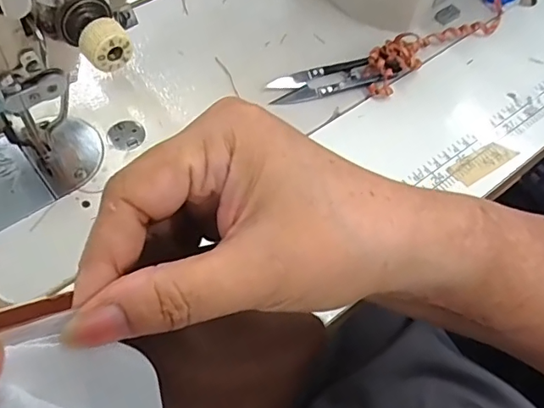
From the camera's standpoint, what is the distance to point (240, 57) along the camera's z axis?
1.270 feet

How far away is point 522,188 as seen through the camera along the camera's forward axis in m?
0.900

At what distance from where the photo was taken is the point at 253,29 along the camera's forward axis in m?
0.405

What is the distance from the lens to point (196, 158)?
16.1 cm

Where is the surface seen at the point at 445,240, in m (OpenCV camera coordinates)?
(0.061, 0.013, 0.182)

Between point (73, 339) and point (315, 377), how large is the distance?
37.1 centimetres

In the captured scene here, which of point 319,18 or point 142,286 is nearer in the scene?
point 142,286

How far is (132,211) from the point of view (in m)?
0.162

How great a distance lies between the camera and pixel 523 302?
7.87 inches

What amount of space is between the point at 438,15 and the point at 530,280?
0.291 m

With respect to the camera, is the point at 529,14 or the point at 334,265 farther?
the point at 529,14

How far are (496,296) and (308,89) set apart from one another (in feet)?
0.711

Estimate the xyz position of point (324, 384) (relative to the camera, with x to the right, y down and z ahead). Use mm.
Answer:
(49, 172, 490)

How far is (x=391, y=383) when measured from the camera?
1.430 ft

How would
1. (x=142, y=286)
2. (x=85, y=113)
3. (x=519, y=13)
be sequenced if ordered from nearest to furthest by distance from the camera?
(x=142, y=286) < (x=85, y=113) < (x=519, y=13)

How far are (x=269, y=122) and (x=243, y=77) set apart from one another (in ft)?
0.717

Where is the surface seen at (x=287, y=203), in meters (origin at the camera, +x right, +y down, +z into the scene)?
(0.005, 0.000, 0.162)

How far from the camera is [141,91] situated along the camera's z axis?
1.192ft

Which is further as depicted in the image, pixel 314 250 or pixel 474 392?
pixel 474 392

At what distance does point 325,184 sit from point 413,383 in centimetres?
33.5

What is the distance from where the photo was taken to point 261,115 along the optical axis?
16.7 centimetres

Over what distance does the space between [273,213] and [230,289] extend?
0.089 feet

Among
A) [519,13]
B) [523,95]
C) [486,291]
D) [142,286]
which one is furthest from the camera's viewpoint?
[519,13]
